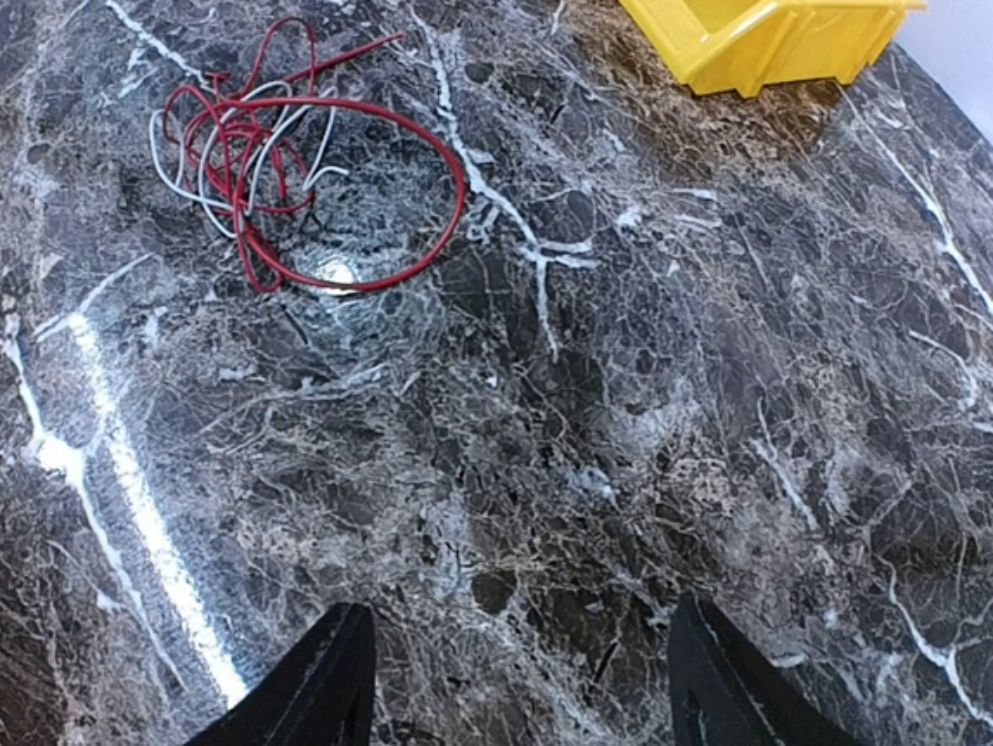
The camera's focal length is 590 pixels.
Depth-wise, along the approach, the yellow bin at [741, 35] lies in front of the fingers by 224 millimeters.
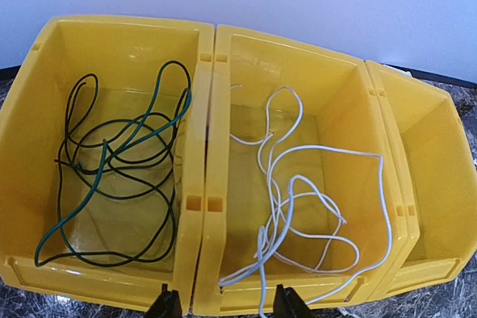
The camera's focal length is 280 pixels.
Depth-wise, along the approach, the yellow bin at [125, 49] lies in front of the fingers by 134 millimeters.
